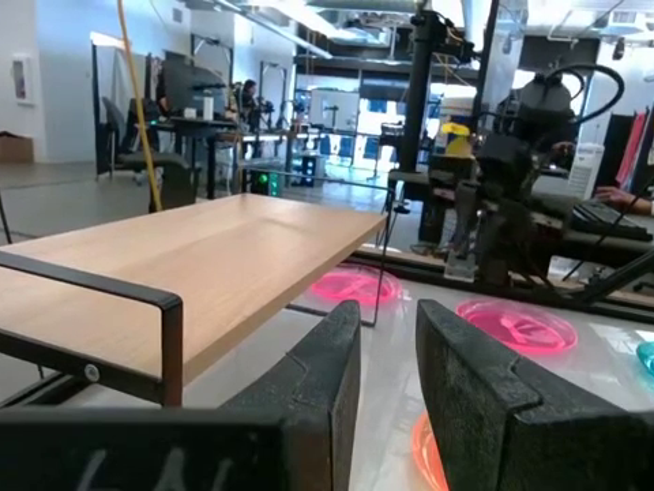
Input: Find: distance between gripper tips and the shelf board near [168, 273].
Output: It's 8.6 inches.
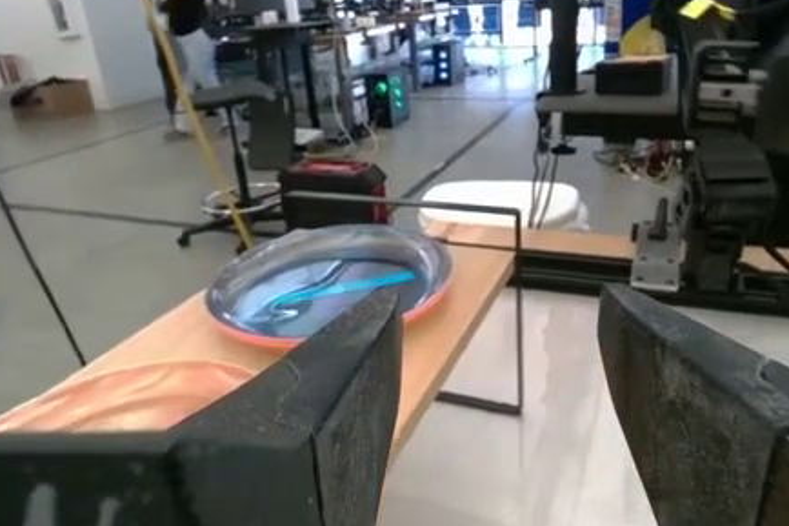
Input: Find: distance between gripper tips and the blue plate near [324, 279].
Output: It's 12.0 inches.
